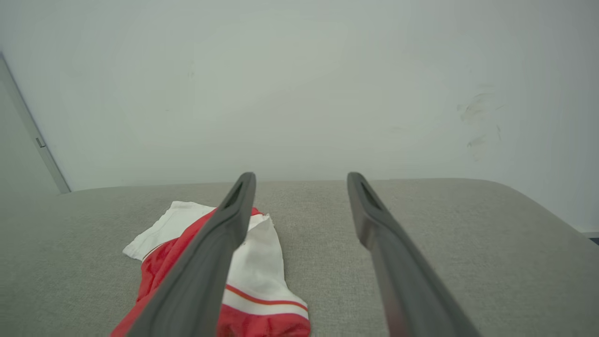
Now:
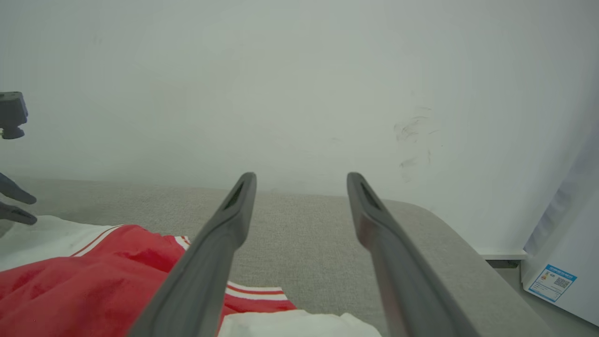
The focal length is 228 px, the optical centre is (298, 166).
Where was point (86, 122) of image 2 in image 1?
[190, 140]
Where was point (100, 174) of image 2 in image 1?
[202, 180]
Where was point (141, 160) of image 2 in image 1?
[232, 165]
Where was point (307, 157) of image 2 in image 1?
[371, 146]
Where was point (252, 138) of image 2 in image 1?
[320, 136]
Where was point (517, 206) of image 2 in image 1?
out of view
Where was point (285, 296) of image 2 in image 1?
hidden
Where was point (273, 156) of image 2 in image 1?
[340, 150]
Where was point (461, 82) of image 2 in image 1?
[524, 51]
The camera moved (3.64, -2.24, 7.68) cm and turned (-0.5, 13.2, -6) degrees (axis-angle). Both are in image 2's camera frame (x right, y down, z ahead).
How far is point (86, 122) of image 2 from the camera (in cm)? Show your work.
In image 1: (190, 140)
Lens distortion: too large to triangulate
Depth ≈ 53.2 cm
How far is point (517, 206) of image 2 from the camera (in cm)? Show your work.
In image 1: out of view, so can't triangulate
Depth ≈ 69.7 cm
